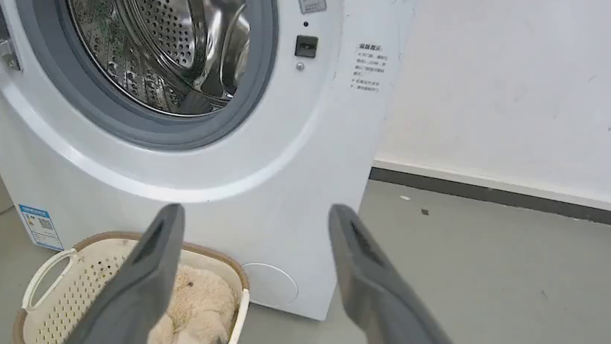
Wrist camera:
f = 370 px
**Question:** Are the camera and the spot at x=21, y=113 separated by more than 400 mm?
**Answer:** yes

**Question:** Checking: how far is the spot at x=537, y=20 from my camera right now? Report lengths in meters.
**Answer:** That's 0.812 m.

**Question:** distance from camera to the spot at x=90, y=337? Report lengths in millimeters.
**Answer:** Approximately 61 mm.

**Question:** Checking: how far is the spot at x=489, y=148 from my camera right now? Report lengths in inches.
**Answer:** 38.3 in, roughly.

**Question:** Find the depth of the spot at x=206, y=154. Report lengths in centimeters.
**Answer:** 50.0 cm, roughly.

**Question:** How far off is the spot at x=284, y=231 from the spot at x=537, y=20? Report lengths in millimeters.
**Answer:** Around 690 mm.

